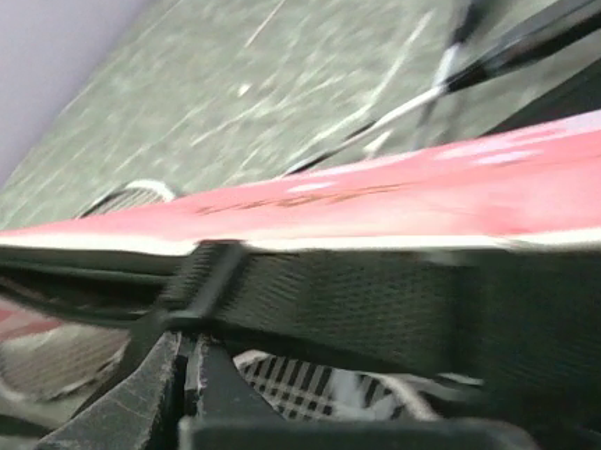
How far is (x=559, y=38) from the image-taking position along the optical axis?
36.2cm

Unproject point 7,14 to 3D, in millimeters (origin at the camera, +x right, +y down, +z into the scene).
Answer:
(-359, -259, 715)

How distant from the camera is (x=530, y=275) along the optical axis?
124 mm

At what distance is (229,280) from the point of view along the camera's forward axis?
138mm

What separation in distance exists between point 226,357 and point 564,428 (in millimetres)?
205

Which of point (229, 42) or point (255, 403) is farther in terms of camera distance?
point (229, 42)

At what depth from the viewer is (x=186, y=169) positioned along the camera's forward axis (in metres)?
0.537

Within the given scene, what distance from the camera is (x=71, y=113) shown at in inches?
29.42

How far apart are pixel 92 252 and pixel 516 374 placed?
124 mm

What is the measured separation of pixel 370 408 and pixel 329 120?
232 millimetres

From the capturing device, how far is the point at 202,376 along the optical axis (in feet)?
0.329

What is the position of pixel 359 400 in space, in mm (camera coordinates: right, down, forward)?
(30, 93, 323)

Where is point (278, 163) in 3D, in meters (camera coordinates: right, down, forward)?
(-0.019, -0.047, 0.473)

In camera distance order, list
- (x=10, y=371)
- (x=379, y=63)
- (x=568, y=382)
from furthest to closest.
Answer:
(x=10, y=371) > (x=379, y=63) > (x=568, y=382)

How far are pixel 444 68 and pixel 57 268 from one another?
0.301 m

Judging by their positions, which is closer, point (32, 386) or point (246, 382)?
point (246, 382)

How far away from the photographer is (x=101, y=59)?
813 mm

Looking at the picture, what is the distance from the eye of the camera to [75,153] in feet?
2.224

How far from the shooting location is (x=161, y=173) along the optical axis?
0.557 metres

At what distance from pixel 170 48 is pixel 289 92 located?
9.36 inches

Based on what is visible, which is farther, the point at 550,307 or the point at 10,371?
the point at 10,371

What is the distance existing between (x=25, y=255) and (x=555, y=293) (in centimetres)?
16.1

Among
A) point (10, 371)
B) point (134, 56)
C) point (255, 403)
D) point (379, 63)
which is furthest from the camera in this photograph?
point (134, 56)
